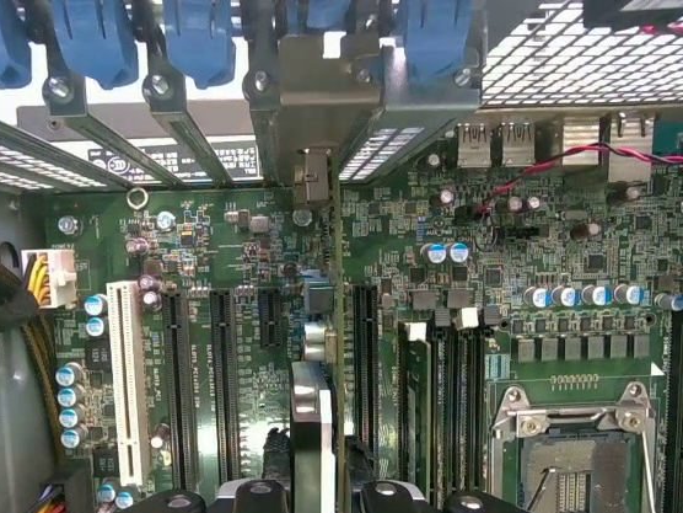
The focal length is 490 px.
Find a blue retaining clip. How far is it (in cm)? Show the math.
Pixel: (199, 37)
Opposite edges: (166, 45), (233, 42)
Size in the image = sqrt((233 - 166)^2 + (45 - 42)^2) = 67 px
Real size ≈ 1.2 cm
Distance from the camera = focal length * real size / size in the image = 490 * 1.2 / 67 = 8.8 cm
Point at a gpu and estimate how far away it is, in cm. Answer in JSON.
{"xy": [313, 492], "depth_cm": 13.0}
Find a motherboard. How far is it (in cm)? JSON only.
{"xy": [230, 245], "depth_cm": 20.8}
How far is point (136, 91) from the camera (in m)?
0.10
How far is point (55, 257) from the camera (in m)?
0.19
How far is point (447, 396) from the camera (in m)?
0.21
